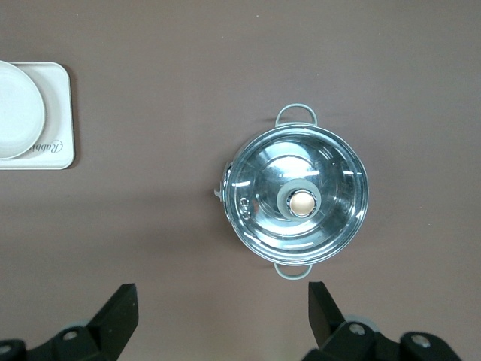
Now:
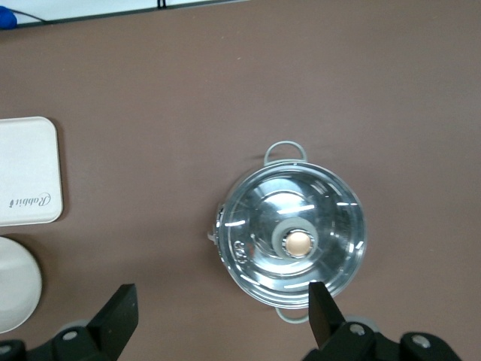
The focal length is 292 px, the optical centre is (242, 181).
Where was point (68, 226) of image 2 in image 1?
[78, 175]
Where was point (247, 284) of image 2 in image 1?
[249, 240]
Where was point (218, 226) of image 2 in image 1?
[225, 184]
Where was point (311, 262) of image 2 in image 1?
[313, 225]
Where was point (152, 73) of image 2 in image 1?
[167, 24]
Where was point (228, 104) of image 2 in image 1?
[242, 63]
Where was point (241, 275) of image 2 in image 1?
[244, 232]
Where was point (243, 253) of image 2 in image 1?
[247, 209]
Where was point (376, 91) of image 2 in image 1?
[395, 60]
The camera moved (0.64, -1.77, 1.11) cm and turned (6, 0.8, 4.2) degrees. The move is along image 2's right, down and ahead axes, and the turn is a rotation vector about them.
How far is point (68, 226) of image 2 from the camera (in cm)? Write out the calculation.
In image 1: (78, 175)
Lens distortion: small
Without the rotation = (78, 175) rotated by (-6, -0.8, -4.2) degrees = (73, 218)
Disparity in y = 218 - 226 = -8 px, too small to triangulate
Depth by eye: about 60.8 cm
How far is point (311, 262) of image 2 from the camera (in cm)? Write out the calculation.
In image 1: (313, 225)
Lens distortion: small
Without the rotation = (313, 225) rotated by (-6, -0.8, -4.2) degrees = (314, 251)
Disparity in y = 251 - 262 = -11 px
Pixels from centre = 251 - 181 = 70 px
Depth = (focal length * move down - pixels from centre * move ahead) / disparity = (292 * (-1.77) - 70 * 1.11) / (-11) = (-516.84 - 77.7) / (-11) = -594.54 / (-11) = 54.0 cm
